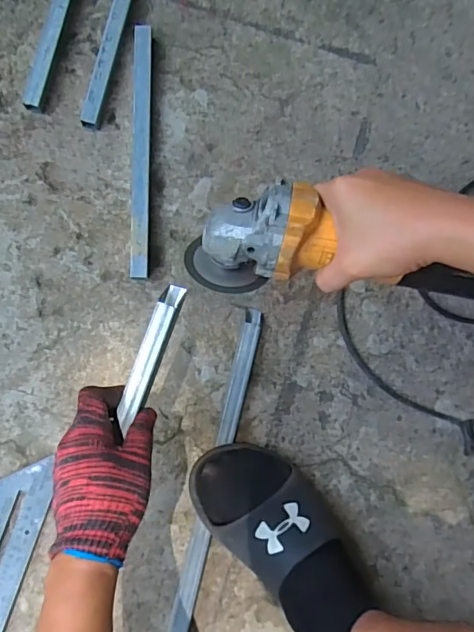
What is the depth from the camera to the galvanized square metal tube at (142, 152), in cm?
57.3
